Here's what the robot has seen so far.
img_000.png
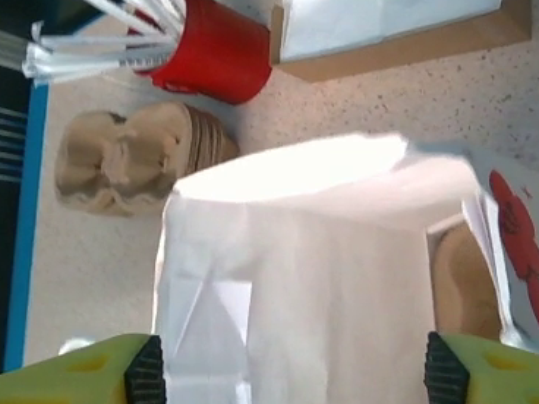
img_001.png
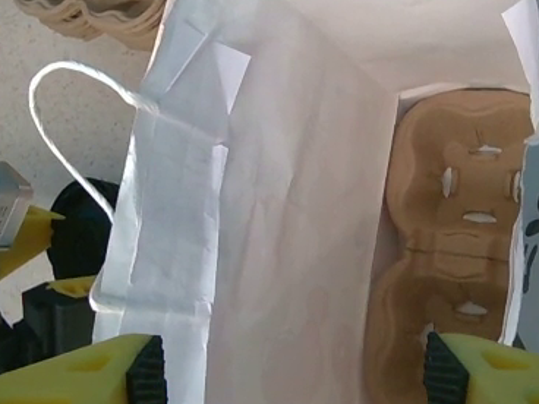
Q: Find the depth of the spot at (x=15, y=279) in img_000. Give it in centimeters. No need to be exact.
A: Roughly 91 centimetres.
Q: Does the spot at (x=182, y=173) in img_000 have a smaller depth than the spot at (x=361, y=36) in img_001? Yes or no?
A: No.
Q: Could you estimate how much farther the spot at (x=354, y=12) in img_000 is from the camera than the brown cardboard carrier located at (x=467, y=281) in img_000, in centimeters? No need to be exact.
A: Roughly 7 centimetres.
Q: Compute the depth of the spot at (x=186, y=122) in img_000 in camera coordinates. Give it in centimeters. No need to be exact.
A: Roughly 52 centimetres.
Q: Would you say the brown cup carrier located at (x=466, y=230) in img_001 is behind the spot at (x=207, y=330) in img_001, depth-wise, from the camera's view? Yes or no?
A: Yes.
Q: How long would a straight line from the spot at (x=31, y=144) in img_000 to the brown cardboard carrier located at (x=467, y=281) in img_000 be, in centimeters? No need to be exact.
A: Roughly 78 centimetres.
